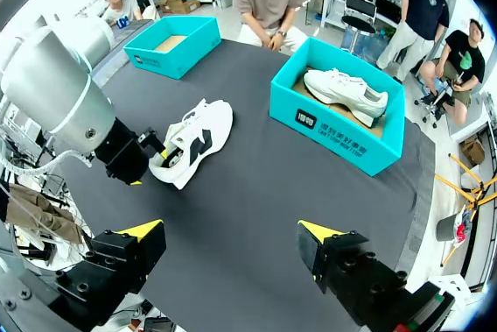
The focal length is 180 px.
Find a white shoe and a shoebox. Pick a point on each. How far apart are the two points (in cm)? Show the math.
White shoe: at (201, 134), depth ≈ 46.9 cm
Shoebox: at (372, 149), depth ≈ 34.8 cm
Gap across the image ≈ 41.8 cm
Depth gap = 46.9 − 34.8 = 12.1 cm
Straight-line distance = √(gap across the image² + depth gap²) = √(41.8² + 12.1²) = 43.5 cm
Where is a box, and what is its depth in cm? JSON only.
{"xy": [199, 29], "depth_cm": 59.0}
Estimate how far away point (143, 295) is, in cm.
37.5
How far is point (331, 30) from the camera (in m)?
1.930
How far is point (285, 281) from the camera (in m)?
0.356
